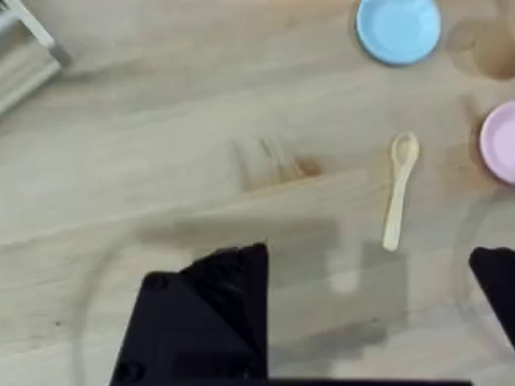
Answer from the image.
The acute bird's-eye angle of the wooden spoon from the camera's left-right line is 75 deg.
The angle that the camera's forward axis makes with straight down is 10 deg.
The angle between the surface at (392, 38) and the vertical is 87 deg.
